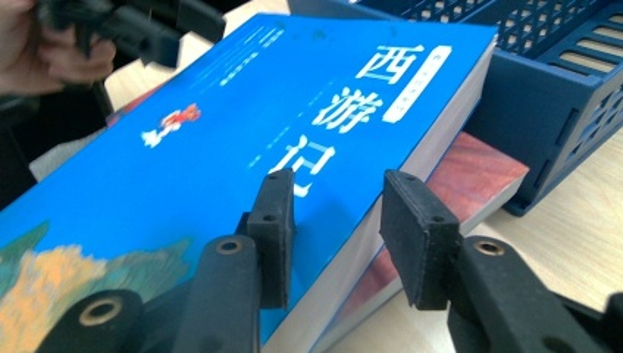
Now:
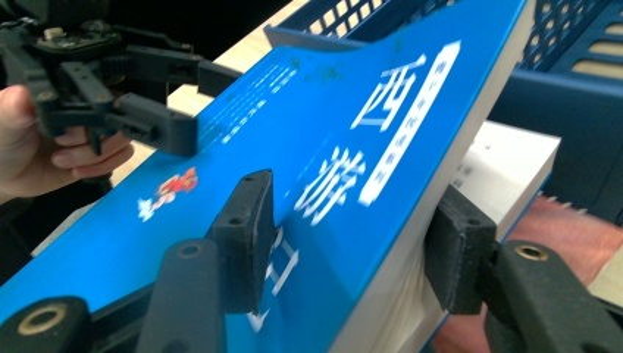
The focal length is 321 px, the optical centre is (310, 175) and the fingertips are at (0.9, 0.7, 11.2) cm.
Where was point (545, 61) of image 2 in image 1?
[535, 48]
